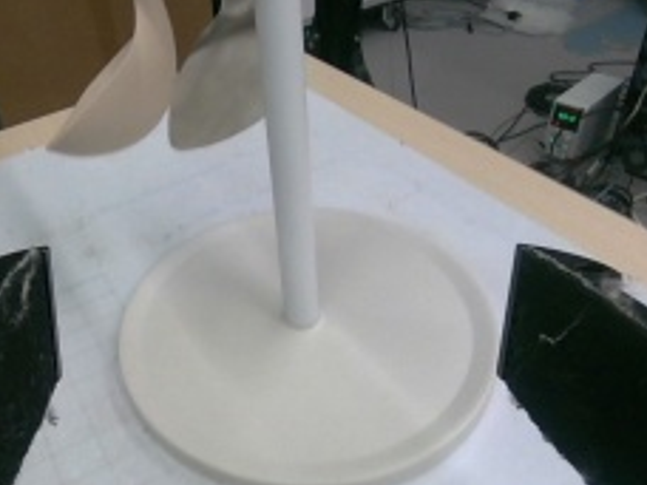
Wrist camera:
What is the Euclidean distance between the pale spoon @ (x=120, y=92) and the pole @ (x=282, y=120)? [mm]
70 mm
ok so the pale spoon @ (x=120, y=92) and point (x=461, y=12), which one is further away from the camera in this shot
point (x=461, y=12)
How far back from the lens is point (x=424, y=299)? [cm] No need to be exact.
36 cm
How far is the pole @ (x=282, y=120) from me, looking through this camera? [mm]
271 mm
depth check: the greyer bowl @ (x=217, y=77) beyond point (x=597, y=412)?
yep
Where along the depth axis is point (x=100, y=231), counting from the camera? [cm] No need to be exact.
43 cm
